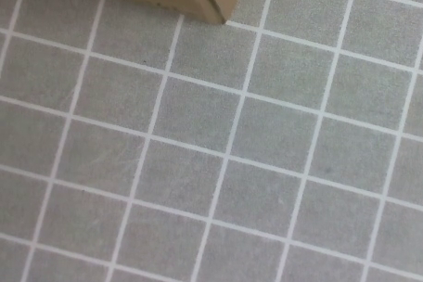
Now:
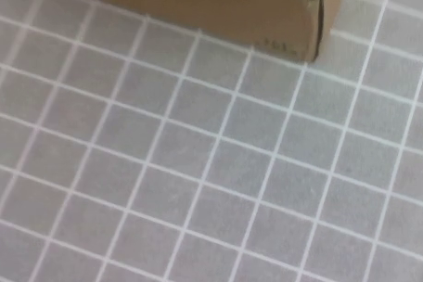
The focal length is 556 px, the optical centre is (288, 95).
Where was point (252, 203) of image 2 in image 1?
[202, 223]
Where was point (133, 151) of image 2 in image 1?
[31, 165]
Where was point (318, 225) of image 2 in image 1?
[291, 247]
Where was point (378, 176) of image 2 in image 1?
[368, 176]
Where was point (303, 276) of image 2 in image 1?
out of view
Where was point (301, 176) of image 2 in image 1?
[265, 183]
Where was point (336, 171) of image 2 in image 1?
[311, 172]
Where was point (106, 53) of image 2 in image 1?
out of view
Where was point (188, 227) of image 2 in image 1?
[119, 261]
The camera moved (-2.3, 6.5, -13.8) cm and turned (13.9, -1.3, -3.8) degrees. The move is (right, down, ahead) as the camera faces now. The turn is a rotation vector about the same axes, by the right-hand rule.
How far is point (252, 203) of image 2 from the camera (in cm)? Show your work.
Match in image 1: (202, 223)
Lens distortion: small
Without the rotation = (202, 223) rotated by (-13.9, 1.3, 3.8) degrees = (194, 369)
Parallax in y = 369 − 203 = 166 px
Pixels from centre = 369 − 95 = 274 px
Depth = (focal length × move down − pixels from centre × move ahead) ÷ parallax = (556 × 6.5 − 274 × (-13.8)) ÷ 166 = (3614 − (-3781.2)) ÷ 166 = 7395.2 ÷ 166 = 44.5 cm
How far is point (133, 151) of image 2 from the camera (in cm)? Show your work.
Match in image 1: (31, 165)
Lens distortion: small
Without the rotation = (31, 165) rotated by (-13.9, 1.3, 3.8) degrees = (23, 289)
Parallax in y = 289 − 151 = 138 px
Pixels from centre = 289 − 95 = 194 px
Depth = (focal length × move down − pixels from centre × move ahead) ÷ parallax = (556 × 6.5 − 194 × (-13.8)) ÷ 138 = (3614 − (-2677.2)) ÷ 138 = 6291.2 ÷ 138 = 45.6 cm
